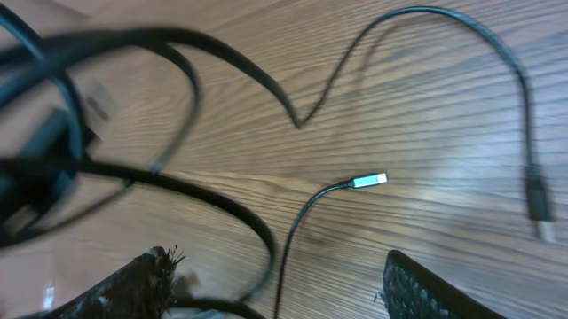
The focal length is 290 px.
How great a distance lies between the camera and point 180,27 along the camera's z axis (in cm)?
47.4

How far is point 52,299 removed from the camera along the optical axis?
0.719 metres

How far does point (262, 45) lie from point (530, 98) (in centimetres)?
27.1

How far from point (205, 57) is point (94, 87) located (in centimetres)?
42.0

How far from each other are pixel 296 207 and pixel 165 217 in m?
0.247

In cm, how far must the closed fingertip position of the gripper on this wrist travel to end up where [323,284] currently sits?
20.8

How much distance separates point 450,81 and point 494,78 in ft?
0.094

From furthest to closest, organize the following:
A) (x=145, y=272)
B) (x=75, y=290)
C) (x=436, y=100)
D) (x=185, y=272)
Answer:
(x=75, y=290), (x=185, y=272), (x=436, y=100), (x=145, y=272)

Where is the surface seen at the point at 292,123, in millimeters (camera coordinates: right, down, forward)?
(12, -38, 317)

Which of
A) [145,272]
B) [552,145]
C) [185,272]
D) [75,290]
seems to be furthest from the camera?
[75,290]

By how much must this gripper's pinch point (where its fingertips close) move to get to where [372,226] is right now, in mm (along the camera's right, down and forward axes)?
(81, 26, 160)

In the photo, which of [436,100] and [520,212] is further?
[436,100]

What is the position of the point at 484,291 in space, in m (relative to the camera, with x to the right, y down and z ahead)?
(0.144, 0.095, 0.203)

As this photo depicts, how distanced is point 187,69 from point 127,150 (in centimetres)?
21.5

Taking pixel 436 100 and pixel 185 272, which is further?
pixel 185 272

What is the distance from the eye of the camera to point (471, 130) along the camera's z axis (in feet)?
0.708

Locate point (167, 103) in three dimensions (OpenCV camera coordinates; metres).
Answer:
(-0.189, -0.091, 0.476)

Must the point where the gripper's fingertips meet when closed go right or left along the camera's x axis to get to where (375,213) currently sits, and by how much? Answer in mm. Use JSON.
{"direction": "right", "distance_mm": 84}

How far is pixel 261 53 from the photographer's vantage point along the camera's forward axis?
35.5 cm

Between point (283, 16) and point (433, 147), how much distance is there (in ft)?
0.744

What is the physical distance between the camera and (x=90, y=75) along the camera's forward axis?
0.698m

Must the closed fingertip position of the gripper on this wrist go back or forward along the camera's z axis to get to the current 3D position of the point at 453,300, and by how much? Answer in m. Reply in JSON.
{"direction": "back", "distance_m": 0.032}

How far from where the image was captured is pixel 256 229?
1.096 ft

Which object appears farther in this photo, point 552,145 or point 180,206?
point 180,206

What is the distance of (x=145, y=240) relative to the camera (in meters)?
0.477

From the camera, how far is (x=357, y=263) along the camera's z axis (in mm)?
260

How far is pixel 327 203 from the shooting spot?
0.927 ft
